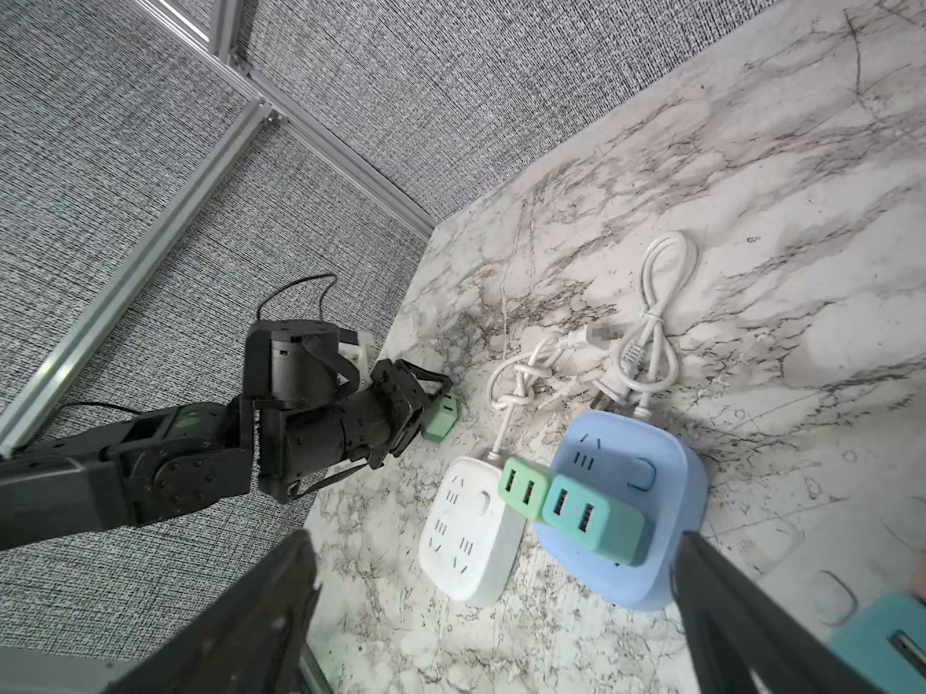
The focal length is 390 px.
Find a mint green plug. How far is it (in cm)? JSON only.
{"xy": [600, 521], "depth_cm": 19.4}
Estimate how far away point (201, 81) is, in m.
0.715
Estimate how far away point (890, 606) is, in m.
0.120
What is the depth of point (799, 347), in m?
0.235
